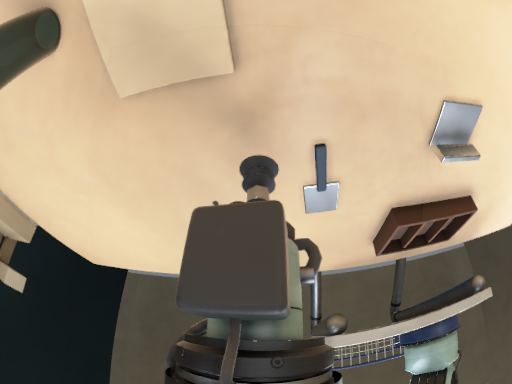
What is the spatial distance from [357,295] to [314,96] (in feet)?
11.21

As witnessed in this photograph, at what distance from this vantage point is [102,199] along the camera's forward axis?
0.24 meters

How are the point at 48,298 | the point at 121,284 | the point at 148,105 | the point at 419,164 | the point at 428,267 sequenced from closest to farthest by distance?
1. the point at 148,105
2. the point at 419,164
3. the point at 48,298
4. the point at 428,267
5. the point at 121,284

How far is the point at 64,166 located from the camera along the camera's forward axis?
19.0 centimetres

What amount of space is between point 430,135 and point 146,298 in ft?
14.25

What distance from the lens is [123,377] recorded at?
226.4 centimetres

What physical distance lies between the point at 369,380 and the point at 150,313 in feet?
12.23

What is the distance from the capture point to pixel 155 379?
2.28m

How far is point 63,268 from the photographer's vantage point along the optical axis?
1.92 metres

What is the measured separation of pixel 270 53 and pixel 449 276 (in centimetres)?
430.2

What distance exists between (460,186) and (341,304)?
318.5 cm

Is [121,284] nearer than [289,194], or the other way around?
[289,194]

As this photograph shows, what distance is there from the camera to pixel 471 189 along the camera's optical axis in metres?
0.20

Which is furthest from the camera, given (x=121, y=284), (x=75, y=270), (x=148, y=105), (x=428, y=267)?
(x=121, y=284)

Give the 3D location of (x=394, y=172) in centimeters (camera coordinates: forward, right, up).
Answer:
(18.8, 14.3, 2.0)

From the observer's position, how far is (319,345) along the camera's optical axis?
5.8cm

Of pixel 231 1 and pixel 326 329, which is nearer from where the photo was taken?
pixel 231 1

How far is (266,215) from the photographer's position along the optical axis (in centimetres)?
6.4

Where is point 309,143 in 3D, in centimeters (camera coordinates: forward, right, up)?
(16.8, 4.4, 4.0)

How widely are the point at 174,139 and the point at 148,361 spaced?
4140 mm

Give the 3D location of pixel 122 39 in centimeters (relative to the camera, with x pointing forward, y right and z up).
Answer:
(9.2, -8.4, 9.7)

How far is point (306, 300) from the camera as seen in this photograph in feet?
9.43
